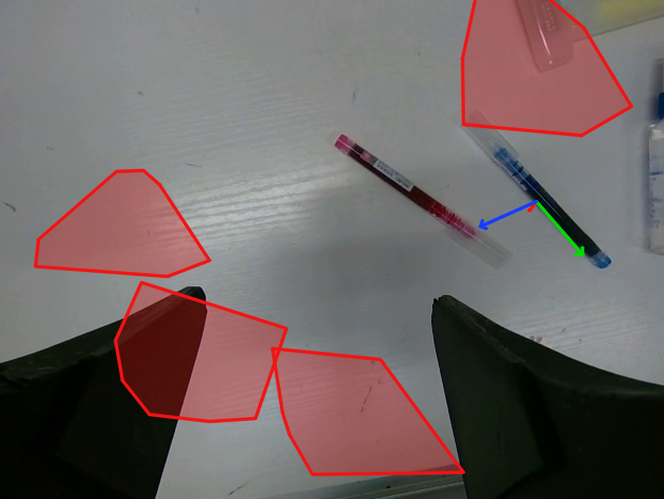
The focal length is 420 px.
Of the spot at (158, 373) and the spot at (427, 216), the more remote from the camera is the spot at (427, 216).
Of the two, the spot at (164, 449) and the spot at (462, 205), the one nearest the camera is the spot at (164, 449).
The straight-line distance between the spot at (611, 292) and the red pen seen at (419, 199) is 16 cm.
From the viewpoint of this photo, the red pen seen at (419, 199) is 28 cm away.
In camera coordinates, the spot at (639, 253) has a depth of 29 cm.
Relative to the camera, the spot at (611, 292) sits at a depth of 30 cm.
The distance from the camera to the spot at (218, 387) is 30 cm.
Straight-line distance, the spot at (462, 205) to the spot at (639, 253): 13 cm.
